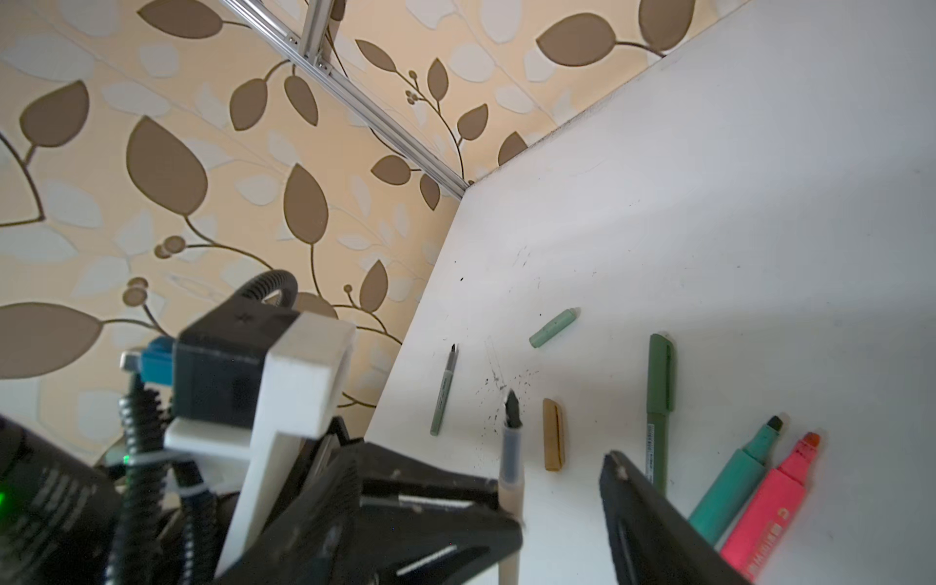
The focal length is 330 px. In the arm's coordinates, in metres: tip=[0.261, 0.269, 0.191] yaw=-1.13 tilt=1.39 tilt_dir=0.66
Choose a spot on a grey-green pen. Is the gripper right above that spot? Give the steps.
Grey-green pen: at (445, 393)
Going straight down, the gripper lands at: (735, 565)
Offset right in the picture ≈ -0.261 m
Offset up in the picture ≈ 0.205 m
Picture right, in the arm's axes = (cos(yaw), sin(yaw)) = (cos(-1.13), sin(-1.13)) = (0.427, -0.904)
Picture up, in the arm's axes = (-sin(yaw), cos(yaw)) = (0.904, 0.427)
Move = offset right * picture right + offset up * picture up = -0.261 * (0.427, -0.904) + 0.205 * (0.904, 0.427) = (0.074, 0.323) m
New position = tip + move = (0.261, 0.269) + (0.074, 0.323) = (0.335, 0.592) m
Distance to move = sqrt(0.074^2 + 0.323^2) = 0.331 m
Lined up (within 0.02 m)? 0.331 >= 0.02, so no
